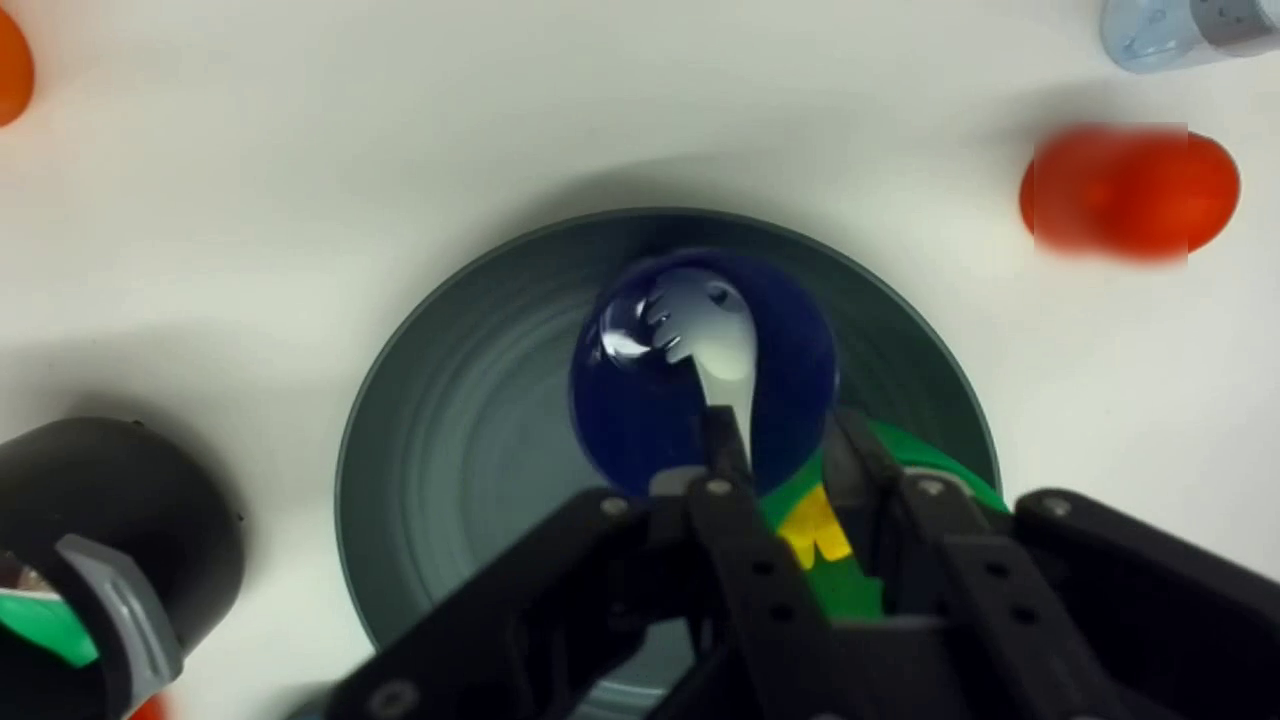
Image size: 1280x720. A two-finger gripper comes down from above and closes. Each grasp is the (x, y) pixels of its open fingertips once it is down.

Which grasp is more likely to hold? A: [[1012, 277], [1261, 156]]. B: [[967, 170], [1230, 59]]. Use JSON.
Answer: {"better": "A", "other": "slips"}

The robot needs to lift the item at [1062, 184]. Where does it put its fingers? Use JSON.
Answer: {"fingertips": [[1096, 287], [1147, 95]]}

